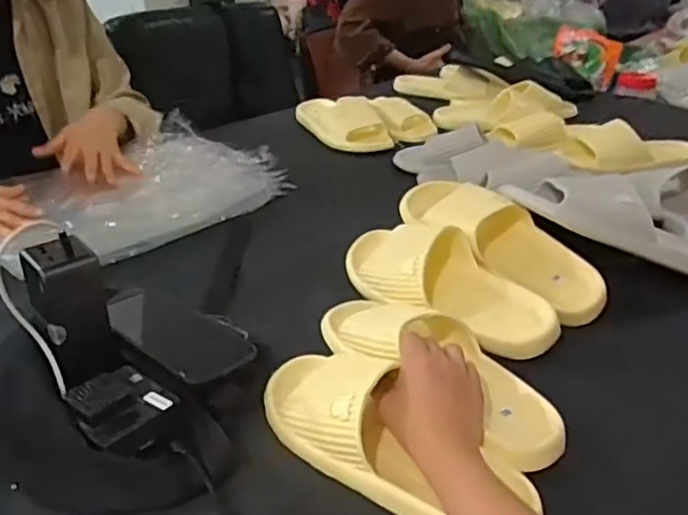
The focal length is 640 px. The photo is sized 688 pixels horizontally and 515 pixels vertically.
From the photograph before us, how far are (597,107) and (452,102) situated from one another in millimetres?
450

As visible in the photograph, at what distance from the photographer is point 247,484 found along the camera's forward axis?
19.17 inches

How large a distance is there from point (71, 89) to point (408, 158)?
0.65 meters

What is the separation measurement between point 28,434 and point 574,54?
63.41 inches

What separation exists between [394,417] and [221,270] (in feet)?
1.13

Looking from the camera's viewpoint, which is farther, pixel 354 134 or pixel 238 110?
pixel 238 110

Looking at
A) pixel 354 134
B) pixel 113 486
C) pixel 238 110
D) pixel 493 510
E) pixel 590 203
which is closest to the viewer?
pixel 493 510

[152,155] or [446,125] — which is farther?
[446,125]

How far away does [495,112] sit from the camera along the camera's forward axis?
1291 mm

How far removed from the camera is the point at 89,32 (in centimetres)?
121.2

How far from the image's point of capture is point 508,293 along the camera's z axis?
2.241 ft

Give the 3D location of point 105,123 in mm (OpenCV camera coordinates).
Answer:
(-400, -225, 1078)

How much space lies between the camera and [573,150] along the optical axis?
110.2 centimetres

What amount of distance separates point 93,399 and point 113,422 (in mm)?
29

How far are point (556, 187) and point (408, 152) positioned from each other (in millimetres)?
355

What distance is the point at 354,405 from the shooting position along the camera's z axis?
49.2 centimetres

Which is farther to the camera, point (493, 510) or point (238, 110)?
point (238, 110)

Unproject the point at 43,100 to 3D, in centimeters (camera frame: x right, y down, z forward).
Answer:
(-54.7, -28.6, 117.0)

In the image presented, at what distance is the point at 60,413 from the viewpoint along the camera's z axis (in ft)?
1.67

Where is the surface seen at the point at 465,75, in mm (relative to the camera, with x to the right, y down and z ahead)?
(279, -417, 1471)

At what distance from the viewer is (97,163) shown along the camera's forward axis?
101.0cm

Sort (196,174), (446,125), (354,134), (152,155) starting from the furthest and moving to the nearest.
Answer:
1. (446,125)
2. (354,134)
3. (152,155)
4. (196,174)

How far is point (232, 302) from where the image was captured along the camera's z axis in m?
0.74
